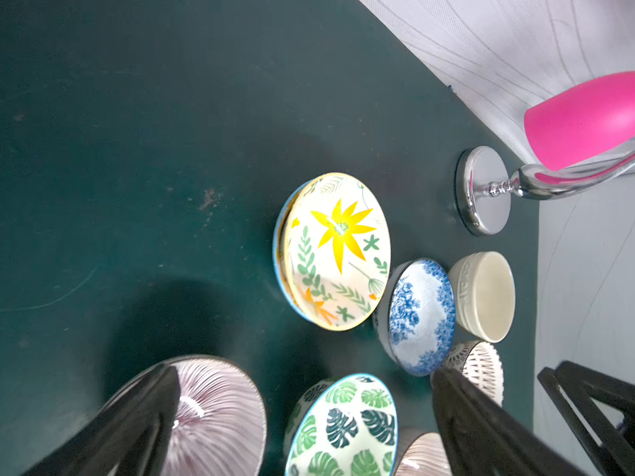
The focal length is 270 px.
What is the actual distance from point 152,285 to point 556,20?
1.866 ft

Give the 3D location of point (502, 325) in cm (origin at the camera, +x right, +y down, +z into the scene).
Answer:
(24.8, 11.0, 37.4)

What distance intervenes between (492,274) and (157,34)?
17.85 inches

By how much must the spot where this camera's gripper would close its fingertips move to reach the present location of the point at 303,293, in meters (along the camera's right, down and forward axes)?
(-0.009, -0.003, 0.137)

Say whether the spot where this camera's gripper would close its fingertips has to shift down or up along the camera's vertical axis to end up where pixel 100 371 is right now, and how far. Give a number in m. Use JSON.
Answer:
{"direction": "down", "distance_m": 0.040}

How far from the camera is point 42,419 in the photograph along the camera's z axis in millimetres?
166

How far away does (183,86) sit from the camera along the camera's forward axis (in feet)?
0.723

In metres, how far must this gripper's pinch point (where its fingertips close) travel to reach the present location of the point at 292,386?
0.192

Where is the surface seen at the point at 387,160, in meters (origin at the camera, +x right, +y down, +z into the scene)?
(0.092, -0.097, 0.357)

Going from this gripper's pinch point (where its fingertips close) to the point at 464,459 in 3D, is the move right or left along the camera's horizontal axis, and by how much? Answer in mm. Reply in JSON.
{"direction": "right", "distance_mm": 48}

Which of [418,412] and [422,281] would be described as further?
[418,412]

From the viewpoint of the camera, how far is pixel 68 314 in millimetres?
174

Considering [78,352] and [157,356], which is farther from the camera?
[157,356]

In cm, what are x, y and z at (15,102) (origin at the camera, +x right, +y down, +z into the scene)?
(-19.8, -8.3, 16.3)

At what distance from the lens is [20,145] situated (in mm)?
164

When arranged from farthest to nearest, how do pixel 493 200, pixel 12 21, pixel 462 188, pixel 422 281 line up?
pixel 493 200, pixel 462 188, pixel 422 281, pixel 12 21

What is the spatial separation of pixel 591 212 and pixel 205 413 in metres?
0.811

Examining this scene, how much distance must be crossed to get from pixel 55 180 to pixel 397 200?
0.344m

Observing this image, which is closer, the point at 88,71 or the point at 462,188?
the point at 88,71

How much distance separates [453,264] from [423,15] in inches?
13.43

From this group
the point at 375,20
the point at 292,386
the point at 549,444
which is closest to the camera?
the point at 292,386

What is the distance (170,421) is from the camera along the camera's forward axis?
0.299ft

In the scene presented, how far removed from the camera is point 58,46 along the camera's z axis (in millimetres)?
175

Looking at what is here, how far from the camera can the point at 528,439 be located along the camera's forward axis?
0.065 meters

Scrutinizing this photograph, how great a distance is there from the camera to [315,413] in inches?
10.44

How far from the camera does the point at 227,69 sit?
24.2 cm

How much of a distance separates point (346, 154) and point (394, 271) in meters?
0.139
